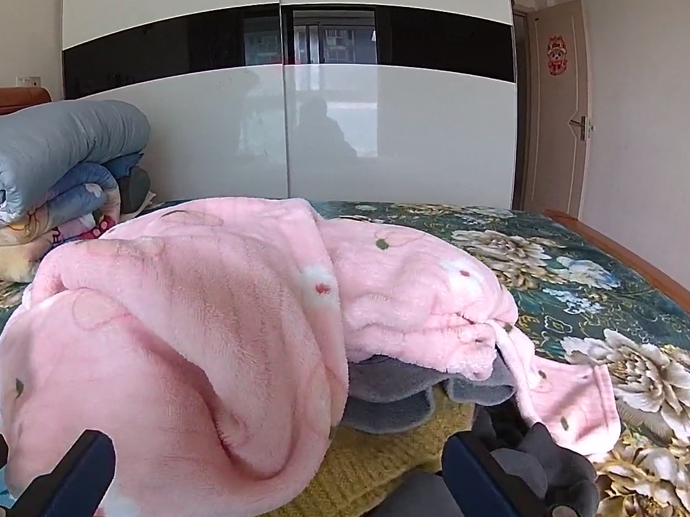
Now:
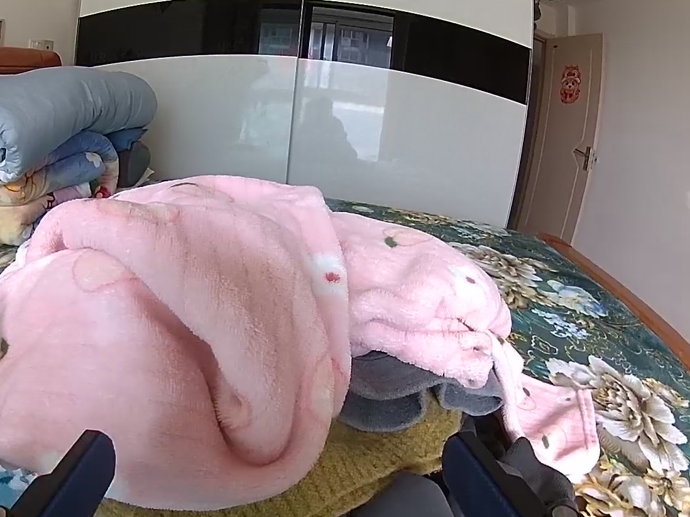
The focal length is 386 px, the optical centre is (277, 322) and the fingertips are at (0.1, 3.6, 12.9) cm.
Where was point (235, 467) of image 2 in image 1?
[239, 482]
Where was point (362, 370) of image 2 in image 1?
[366, 374]
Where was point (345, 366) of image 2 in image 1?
[343, 374]
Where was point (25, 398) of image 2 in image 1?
[41, 433]
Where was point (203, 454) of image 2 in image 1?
[207, 472]
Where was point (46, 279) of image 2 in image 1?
[50, 320]
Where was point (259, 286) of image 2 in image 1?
[245, 308]
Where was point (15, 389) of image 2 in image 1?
[32, 426]
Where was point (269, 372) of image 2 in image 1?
[261, 390]
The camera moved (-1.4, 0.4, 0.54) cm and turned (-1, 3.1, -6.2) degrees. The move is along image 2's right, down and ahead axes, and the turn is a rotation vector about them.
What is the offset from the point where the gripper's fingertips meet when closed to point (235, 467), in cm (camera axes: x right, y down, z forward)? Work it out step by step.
Match in image 1: (239, 482)
Lens distortion: small
Without the rotation = (239, 482) rotated by (1, -3.1, 6.2) degrees = (201, 469)
Parallax in x = 201 - 235 = -34 px
Pixels from centre = 201 - 277 = -76 px
Depth = (focal length * move right - pixels from centre * move ahead) / parallax = (386 * (-1.4) - (-76) * 0.54) / (-34) = (-540.4 - (-41.04)) / (-34) = -499.36 / (-34) = 14.7 cm
Right of the camera ≈ -1.7 cm
Down from the camera ≈ 5.8 cm
Offset = (right, down, depth) - fingertips = (-1.7, 5.8, 14.7) - (0.1, 3.6, 12.9) = (-1.8, 2.2, 1.8) cm
Between the fingers? no
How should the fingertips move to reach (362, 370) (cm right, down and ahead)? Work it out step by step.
Match in image 1: (366, 374)
Lens distortion: small
Without the rotation = (366, 374) rotated by (1, -3.1, 6.2) degrees = (338, 375)
Parallax in x = 338 - 362 = -24 px
Pixels from centre = 338 - 277 = 61 px
Depth = (focal length * move right - pixels from centre * move ahead) / parallax = (386 * (-1.4) - 61 * 0.54) / (-24) = (-540.4 - 32.94) / (-24) = -573.34 / (-24) = 23.9 cm
Right of the camera = (x - centre x) * depth / focal length = (362 - 277) * 23.9 / 386 = 5.3 cm
Down from the camera = (y - centre y) * depth / focal length = (370 - 322) * 23.9 / 386 = 3.0 cm
Offset = (right, down, depth) - fingertips = (5.3, 3.0, 23.9) - (0.1, 3.6, 12.9) = (5.2, -0.6, 11.0) cm
Between the fingers? no
